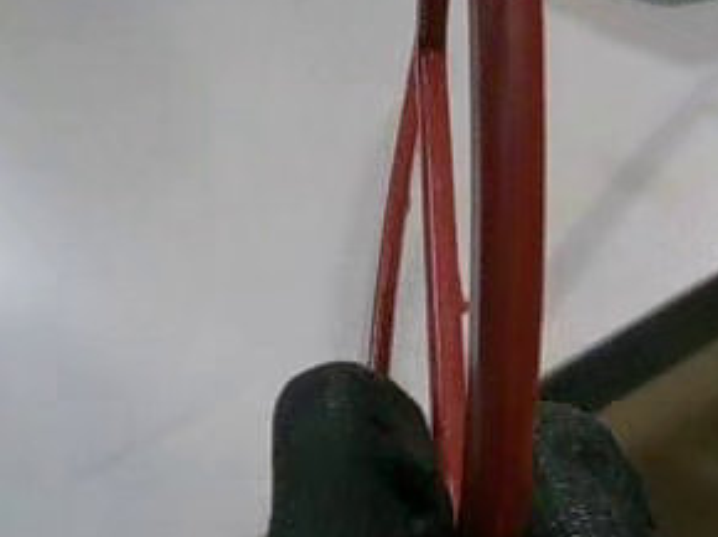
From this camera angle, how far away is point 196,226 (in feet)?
0.888

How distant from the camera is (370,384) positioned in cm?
8.2

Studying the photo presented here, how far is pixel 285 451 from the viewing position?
3.03 inches

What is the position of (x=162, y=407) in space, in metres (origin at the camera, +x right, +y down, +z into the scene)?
(-0.041, 0.029, 0.208)

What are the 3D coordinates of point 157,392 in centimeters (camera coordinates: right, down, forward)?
(-4.3, 2.7, 21.3)

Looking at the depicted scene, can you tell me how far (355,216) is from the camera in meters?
0.250

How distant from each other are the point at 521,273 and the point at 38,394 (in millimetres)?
183

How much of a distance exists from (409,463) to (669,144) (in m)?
0.185

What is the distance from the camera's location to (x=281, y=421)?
8.4 centimetres

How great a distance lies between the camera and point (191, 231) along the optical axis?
10.59 inches

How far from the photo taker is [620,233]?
0.213m

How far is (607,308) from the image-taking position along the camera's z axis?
0.194 m

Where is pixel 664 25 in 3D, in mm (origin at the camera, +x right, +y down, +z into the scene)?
(86, -68, 286)

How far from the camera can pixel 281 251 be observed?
0.247 meters

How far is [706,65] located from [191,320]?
14.7cm

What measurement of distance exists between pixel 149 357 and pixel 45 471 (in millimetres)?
36
